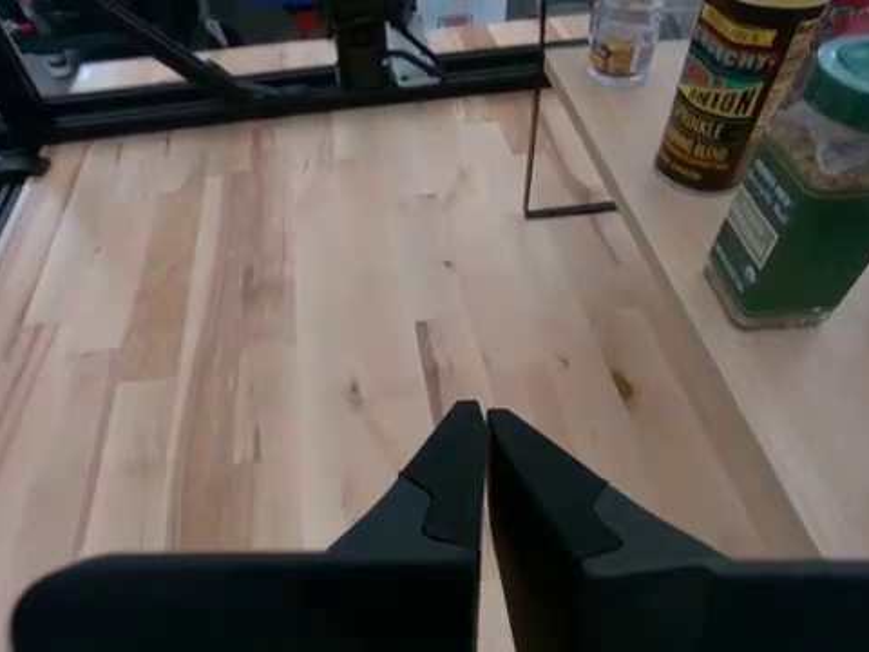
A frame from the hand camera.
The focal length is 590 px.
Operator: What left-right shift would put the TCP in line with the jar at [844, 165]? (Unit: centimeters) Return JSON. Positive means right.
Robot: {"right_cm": 12.6}
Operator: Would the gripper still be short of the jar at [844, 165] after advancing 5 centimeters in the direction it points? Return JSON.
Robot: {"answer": true}
